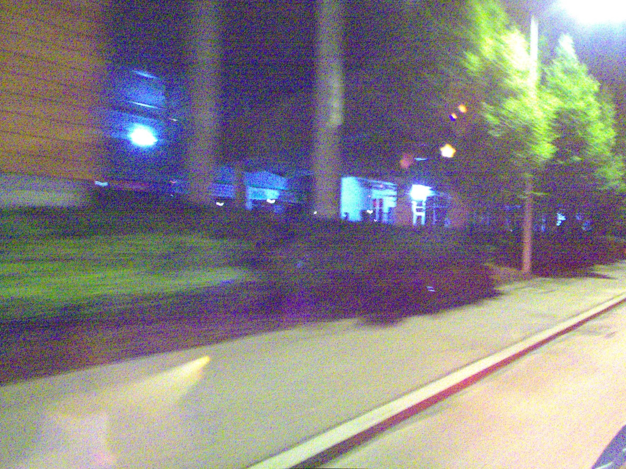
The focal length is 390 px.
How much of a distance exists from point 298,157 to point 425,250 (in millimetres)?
21451

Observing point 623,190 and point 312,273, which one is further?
point 623,190

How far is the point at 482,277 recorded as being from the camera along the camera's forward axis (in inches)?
382

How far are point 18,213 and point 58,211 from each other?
0.52 m

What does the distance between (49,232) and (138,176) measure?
30065 millimetres

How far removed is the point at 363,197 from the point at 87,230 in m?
41.8

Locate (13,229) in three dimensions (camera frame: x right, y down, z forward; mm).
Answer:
(-4059, -73, 5432)

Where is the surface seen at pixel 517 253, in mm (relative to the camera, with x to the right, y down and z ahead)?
(6725, 592, 12501)

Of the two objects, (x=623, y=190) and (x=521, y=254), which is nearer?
(x=521, y=254)

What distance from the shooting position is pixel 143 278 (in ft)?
15.9

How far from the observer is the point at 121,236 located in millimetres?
6313

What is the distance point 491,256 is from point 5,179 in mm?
11663

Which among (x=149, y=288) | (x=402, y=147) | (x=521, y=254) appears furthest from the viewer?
(x=521, y=254)

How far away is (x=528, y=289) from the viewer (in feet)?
29.4

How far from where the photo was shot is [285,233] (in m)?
9.18

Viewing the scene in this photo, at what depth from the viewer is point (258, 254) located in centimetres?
739

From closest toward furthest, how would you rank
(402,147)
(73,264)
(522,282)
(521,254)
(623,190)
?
1. (73,264)
2. (402,147)
3. (522,282)
4. (521,254)
5. (623,190)

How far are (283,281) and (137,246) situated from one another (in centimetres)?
219

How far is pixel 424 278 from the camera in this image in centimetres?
857

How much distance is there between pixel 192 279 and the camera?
507 cm

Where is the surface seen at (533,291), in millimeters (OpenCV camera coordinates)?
(5101, 1268, 8831)

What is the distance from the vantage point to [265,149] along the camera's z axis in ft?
76.6
